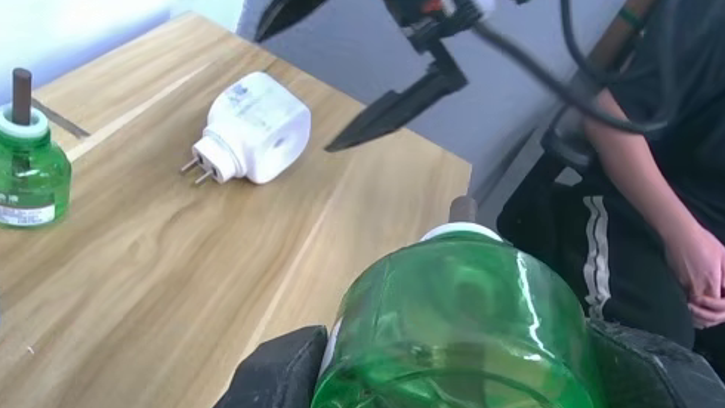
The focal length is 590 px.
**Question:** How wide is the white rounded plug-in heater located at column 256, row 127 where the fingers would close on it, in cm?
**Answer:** 6.4 cm.

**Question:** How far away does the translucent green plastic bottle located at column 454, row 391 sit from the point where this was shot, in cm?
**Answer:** 8.1 cm.

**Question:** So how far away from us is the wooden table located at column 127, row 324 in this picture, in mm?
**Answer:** 290 mm.

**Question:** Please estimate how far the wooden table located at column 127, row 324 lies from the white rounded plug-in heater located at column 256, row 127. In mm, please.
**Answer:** 159 mm.

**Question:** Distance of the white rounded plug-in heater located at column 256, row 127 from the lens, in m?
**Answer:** 0.383 m.

